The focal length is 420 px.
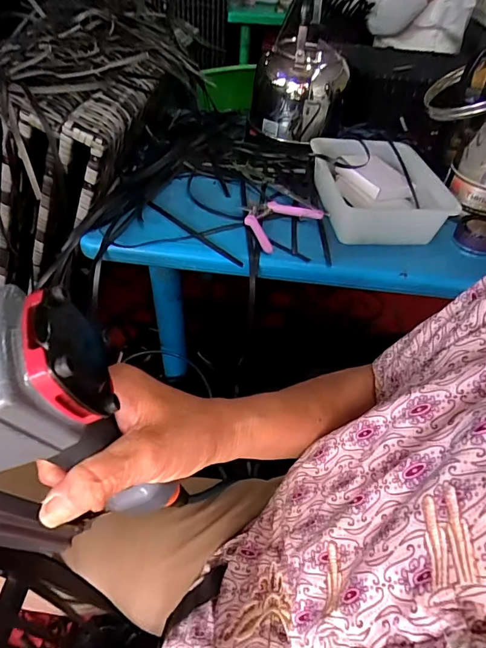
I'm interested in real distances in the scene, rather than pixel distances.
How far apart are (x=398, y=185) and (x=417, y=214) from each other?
130 mm

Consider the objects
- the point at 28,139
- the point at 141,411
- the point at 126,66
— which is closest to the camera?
the point at 141,411

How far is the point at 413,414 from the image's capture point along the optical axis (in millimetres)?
236

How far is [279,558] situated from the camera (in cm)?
28.5

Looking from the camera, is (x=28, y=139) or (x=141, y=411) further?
(x=28, y=139)

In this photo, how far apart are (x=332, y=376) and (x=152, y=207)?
1.626 feet

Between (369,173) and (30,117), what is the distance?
0.57 meters

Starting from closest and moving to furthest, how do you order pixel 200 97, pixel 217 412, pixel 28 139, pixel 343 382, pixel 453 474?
pixel 453 474
pixel 217 412
pixel 343 382
pixel 28 139
pixel 200 97

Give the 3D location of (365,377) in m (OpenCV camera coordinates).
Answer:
(0.111, 0.048, 0.378)

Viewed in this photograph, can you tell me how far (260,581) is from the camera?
283 millimetres

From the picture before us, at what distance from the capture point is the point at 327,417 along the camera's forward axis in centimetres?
33.8

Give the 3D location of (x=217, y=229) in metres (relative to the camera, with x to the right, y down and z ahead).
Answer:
(-0.044, -0.163, 0.722)

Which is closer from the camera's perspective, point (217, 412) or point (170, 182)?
point (217, 412)

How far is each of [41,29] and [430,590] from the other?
40.26 inches

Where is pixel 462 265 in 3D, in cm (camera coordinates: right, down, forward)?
(37.7, -10.1, 71.9)

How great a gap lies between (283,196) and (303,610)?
0.71 m

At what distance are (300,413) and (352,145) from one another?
66.8 centimetres

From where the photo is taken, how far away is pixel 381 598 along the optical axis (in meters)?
0.19

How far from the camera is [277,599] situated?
0.27m

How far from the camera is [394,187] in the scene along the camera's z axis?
768mm

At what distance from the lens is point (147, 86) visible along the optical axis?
2.521 ft

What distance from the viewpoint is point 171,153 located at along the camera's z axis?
2.889ft

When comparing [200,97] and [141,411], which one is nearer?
[141,411]
